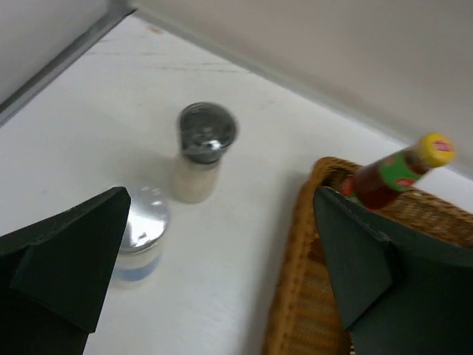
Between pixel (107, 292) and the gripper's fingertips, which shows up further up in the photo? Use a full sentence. In the photo, the gripper's fingertips appear further up.
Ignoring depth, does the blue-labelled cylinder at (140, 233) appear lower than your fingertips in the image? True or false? True.
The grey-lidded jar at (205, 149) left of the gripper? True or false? true
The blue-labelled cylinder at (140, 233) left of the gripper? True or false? true
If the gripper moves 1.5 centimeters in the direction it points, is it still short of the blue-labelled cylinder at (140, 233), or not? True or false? true
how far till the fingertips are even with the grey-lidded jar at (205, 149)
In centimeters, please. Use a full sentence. Counting only the direction the gripper points, the grey-lidded jar at (205, 149) is ahead of the jaw tips by 12.9 centimeters.
